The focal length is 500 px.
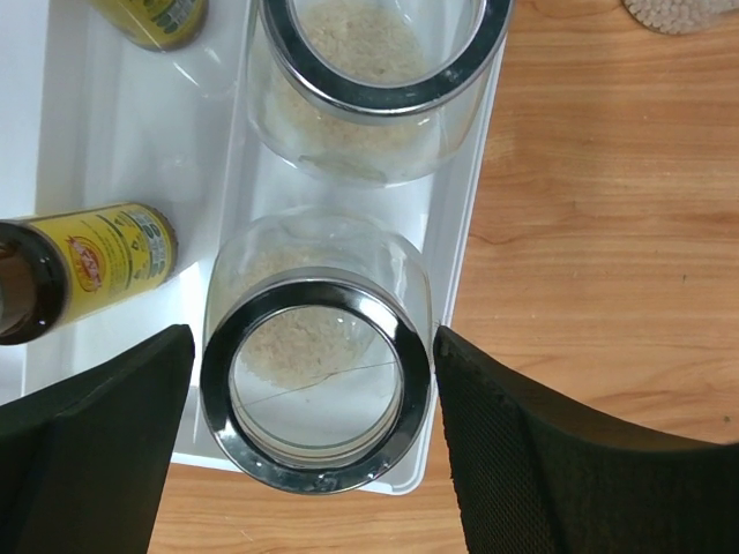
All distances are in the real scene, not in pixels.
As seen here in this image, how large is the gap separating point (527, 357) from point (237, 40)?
0.695 feet

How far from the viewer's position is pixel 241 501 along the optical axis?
0.265 m

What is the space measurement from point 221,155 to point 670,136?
0.218m

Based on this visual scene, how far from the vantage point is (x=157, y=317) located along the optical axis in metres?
0.243

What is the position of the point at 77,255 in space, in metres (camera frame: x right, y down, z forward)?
(-0.090, -0.007, 0.145)

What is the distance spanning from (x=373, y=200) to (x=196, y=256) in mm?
91

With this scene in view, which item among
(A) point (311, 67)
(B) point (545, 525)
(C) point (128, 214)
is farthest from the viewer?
(C) point (128, 214)

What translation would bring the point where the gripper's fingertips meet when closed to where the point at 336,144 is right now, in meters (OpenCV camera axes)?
(0.003, -0.080, 0.083)

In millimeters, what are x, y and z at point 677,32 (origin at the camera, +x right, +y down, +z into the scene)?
(143, -114, 242)

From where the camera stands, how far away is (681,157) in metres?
0.255

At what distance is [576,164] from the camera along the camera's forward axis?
0.825 ft

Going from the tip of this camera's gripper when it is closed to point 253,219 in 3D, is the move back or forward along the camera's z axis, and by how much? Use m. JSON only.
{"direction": "forward", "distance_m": 0.087}

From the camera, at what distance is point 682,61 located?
24.8cm

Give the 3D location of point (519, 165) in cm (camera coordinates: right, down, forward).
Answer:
(7.2, -5.5, 24.9)

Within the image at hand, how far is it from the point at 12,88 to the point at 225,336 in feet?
0.616

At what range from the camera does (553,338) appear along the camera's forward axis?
0.265 meters

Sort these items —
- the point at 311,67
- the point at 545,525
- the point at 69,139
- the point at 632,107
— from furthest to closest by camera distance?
the point at 632,107 → the point at 69,139 → the point at 311,67 → the point at 545,525

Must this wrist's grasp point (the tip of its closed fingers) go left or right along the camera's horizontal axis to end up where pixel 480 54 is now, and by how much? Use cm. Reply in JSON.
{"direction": "right", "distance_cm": 4.8}

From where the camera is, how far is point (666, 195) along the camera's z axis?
0.258 m

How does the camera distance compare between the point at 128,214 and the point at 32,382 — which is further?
the point at 32,382

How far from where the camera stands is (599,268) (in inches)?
10.26

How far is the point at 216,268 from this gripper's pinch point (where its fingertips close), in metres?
0.105

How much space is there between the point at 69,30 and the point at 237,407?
0.191 m

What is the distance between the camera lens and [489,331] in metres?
0.261

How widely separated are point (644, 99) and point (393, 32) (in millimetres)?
126

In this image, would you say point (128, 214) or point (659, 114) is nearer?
point (128, 214)

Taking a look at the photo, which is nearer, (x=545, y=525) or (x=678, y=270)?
(x=545, y=525)
